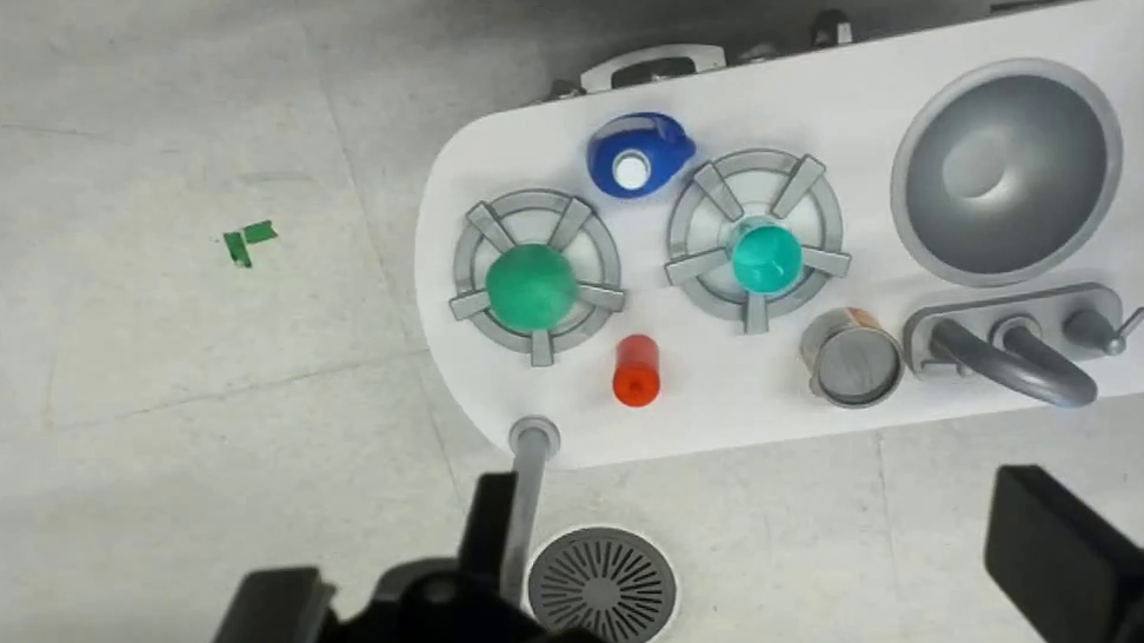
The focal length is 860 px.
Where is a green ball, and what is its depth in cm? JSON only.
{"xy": [531, 286], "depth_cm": 61.7}
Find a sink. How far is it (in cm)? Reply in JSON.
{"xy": [1008, 171], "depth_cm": 67.2}
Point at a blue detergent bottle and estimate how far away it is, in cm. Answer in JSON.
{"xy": [636, 156], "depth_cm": 55.0}
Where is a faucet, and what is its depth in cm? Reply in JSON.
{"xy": [1029, 362], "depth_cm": 58.7}
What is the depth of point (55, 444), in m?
1.284
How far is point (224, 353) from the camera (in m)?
1.216
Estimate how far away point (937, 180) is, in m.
0.656
